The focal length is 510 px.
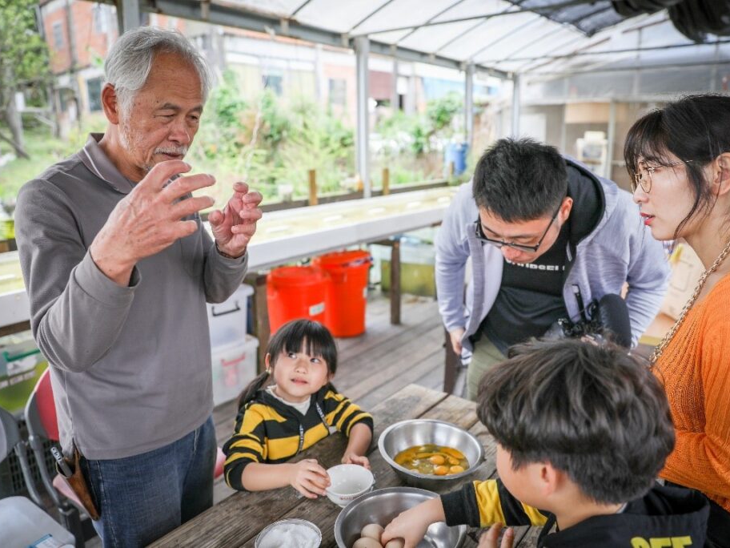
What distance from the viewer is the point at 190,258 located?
151 centimetres

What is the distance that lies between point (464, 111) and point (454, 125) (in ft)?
3.77

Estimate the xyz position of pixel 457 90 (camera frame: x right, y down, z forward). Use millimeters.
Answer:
(1716, -3407, 9388)

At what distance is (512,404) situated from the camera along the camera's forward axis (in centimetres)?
89

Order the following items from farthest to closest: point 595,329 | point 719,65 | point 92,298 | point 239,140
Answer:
point 719,65 > point 239,140 > point 595,329 > point 92,298

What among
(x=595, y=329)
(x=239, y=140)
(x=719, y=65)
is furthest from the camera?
(x=719, y=65)

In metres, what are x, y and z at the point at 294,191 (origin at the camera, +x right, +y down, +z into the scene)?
(-0.96, -1.12, 6.93)

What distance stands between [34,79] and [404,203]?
4.07 metres

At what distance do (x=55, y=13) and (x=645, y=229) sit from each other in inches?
263

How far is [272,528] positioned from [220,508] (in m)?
0.22

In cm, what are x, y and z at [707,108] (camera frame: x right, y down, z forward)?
(76, -37, 111)

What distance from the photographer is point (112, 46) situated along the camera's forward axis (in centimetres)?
132

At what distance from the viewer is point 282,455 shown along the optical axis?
1.65 m

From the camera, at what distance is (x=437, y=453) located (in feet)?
5.26

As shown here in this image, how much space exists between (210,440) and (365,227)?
2787 mm

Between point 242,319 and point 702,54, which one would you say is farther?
point 702,54

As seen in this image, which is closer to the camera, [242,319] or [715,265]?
[715,265]

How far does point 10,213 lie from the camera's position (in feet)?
10.8

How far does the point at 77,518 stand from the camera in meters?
2.03

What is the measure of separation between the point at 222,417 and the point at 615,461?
310cm

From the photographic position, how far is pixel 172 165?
0.99 meters

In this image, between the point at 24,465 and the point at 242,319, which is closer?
the point at 24,465

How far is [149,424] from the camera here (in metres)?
1.36
